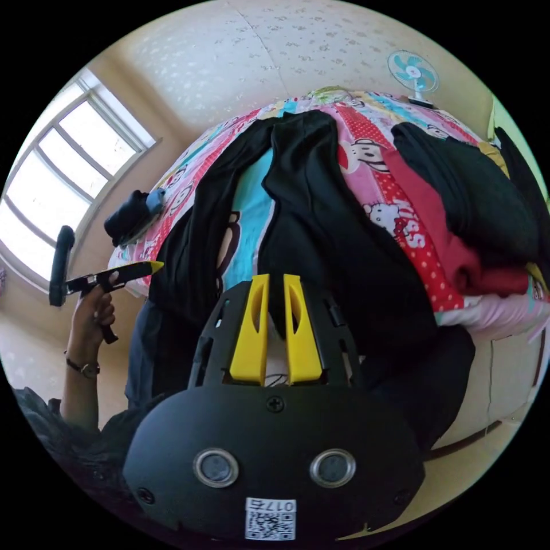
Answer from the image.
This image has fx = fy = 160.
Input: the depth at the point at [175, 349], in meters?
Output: 0.297 meters
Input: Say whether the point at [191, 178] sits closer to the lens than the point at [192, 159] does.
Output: Yes
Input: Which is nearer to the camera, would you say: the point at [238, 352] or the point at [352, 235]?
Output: The point at [238, 352]
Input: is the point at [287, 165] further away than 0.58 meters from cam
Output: No
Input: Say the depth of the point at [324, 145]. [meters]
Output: 0.333 meters
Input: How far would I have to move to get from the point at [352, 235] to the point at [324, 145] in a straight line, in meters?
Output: 0.326 meters
